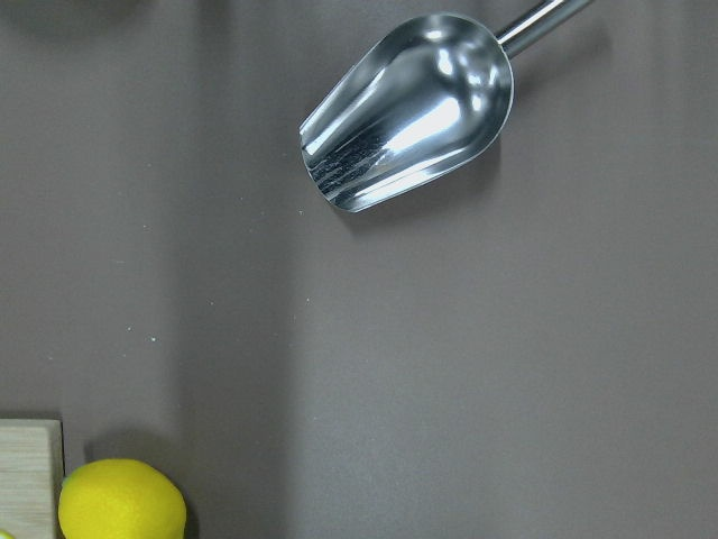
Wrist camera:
Check whether the distance from the camera to pixel (97, 325) exceeds 30 centimetres.

Yes.

What depth does the camera see pixel (448, 267) at? Roughly is fine. Say it as you would aloud.

Thirty-seven centimetres.

What's the as-the-crow-flies distance from pixel (180, 84) to pixel (695, 46)? Roughly is fine. Say it as you would aloud.

Thirty-six centimetres.

